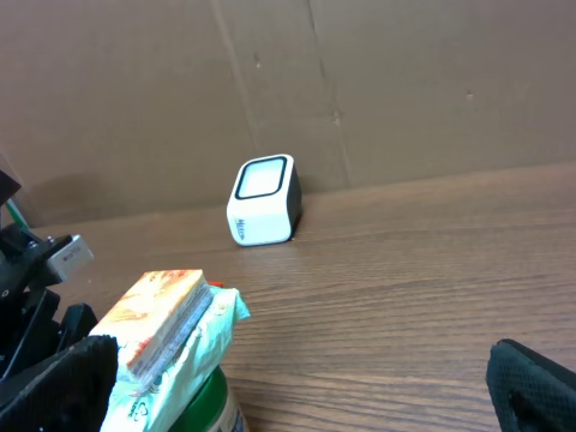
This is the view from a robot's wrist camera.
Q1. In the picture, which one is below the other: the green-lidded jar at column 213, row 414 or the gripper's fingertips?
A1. the green-lidded jar at column 213, row 414

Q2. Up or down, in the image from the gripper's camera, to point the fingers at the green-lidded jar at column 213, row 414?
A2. down

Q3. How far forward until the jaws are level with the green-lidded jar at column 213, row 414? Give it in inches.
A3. 3.5

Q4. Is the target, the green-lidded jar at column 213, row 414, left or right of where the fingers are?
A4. left

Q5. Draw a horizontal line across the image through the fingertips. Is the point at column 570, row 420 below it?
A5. yes

